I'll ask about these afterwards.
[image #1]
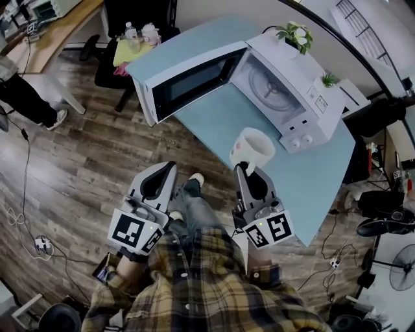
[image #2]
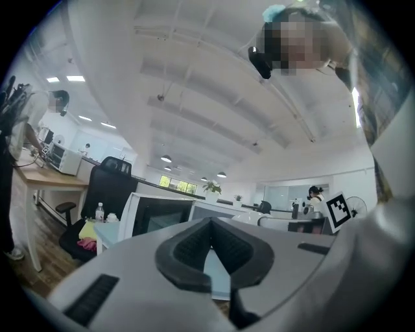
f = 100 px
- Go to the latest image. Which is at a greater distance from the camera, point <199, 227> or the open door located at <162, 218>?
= open door located at <162, 218>
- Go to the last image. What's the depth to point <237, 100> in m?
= 2.28
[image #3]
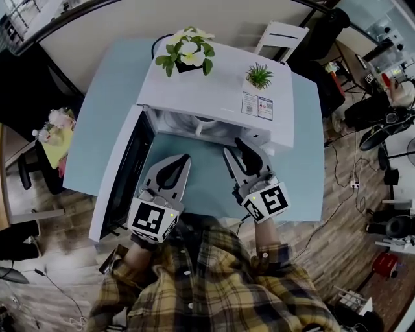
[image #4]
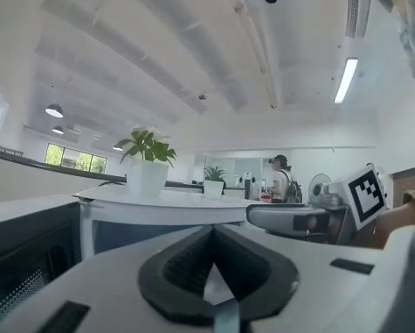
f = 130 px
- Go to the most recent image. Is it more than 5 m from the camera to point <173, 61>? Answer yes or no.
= No.
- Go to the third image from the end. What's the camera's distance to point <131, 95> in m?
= 2.03
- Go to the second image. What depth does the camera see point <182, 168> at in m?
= 5.84
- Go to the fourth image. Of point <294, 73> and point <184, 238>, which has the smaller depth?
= point <184, 238>
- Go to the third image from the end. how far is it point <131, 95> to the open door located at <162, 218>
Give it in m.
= 3.55
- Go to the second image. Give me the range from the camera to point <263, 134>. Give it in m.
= 3.15
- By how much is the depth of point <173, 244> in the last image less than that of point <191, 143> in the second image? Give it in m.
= 4.57
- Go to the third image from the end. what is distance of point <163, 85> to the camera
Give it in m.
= 2.13
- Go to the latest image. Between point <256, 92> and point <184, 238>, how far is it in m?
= 3.65
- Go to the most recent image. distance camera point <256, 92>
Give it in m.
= 2.92
